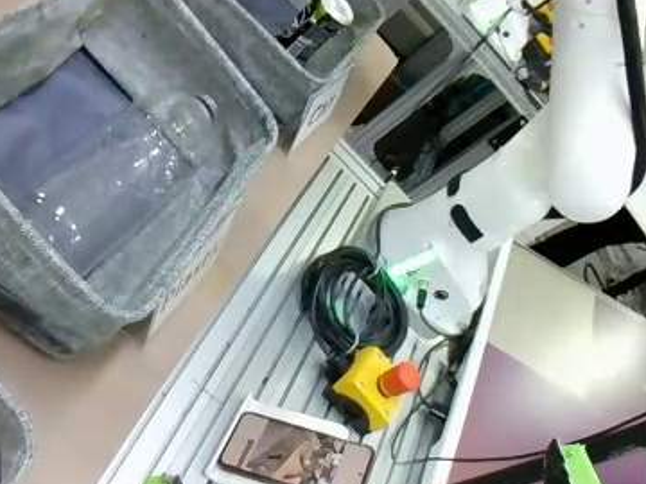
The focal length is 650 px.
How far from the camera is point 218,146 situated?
61.4 cm

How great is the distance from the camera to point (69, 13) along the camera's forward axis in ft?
1.549

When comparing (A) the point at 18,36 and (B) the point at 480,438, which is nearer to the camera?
(A) the point at 18,36

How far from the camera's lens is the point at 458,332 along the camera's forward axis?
3.166 ft

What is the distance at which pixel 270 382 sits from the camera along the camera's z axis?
2.411 ft

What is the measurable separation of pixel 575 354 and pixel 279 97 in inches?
26.71

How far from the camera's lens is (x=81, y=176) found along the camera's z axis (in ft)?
1.698

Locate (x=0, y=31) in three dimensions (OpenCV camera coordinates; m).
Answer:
(-0.220, -0.149, 0.394)

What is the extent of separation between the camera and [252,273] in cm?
79.3

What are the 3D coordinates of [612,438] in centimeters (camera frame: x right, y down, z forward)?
(25.0, 16.5, 50.2)

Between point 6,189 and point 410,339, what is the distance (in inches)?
24.30

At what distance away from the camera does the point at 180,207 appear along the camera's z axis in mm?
570

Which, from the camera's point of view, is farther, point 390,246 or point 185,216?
point 390,246

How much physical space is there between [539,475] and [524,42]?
1638mm

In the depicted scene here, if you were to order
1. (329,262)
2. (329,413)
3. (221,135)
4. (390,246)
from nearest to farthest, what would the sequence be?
(221,135), (329,413), (329,262), (390,246)

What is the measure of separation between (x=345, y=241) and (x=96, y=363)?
530mm

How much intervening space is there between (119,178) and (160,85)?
0.107 meters

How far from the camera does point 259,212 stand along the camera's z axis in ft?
2.139

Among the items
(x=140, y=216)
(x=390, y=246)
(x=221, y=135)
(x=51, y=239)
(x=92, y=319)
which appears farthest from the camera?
(x=390, y=246)

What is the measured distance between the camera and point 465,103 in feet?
8.513

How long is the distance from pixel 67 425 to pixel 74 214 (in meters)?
0.171

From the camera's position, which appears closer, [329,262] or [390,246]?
[329,262]

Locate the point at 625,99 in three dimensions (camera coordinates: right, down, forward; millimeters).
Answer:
(325, -161, 644)
